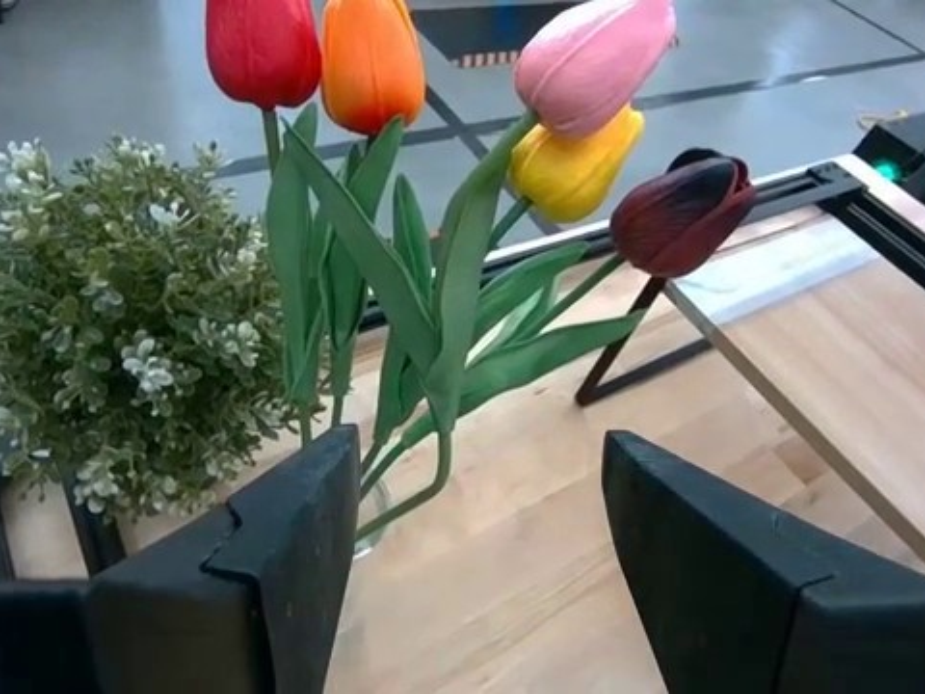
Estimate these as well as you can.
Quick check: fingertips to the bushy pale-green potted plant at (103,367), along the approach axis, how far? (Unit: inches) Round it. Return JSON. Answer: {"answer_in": 5}
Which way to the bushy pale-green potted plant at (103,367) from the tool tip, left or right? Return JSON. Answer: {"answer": "left"}
